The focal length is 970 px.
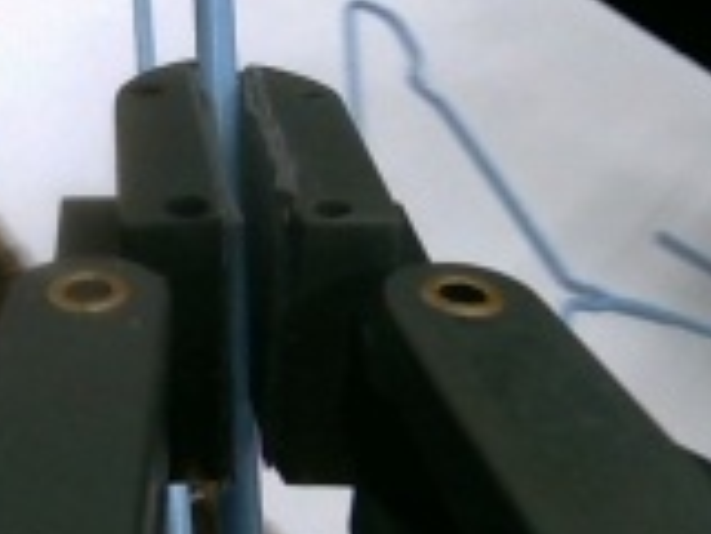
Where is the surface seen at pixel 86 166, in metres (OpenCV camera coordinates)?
(-0.119, -0.044, 0.413)

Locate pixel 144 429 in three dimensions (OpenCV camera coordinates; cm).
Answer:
(-1.4, 1.1, 6.4)

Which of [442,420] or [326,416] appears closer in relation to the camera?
[442,420]

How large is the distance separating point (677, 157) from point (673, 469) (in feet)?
1.773

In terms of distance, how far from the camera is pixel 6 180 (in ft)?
1.284

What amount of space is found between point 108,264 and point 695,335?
44.3 cm

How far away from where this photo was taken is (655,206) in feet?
1.783

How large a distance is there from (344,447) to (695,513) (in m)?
0.037

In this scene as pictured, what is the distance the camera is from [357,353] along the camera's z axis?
0.293 ft

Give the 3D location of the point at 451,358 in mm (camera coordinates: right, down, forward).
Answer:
(7, 7, 76)

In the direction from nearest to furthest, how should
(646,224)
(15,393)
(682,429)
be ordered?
1. (15,393)
2. (682,429)
3. (646,224)

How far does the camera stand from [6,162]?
0.399 meters

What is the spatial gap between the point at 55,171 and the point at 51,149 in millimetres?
15

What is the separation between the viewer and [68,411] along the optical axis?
0.209 feet

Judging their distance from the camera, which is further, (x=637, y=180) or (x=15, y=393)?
(x=637, y=180)

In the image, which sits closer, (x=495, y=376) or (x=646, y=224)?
(x=495, y=376)

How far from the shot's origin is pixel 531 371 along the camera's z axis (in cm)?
7.5

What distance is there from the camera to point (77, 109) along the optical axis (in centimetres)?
43.5

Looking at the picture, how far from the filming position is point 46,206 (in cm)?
39.1

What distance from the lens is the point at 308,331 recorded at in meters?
0.089

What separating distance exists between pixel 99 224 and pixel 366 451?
0.113ft

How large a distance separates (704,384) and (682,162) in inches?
6.21

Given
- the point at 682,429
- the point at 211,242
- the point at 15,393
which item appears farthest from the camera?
the point at 682,429
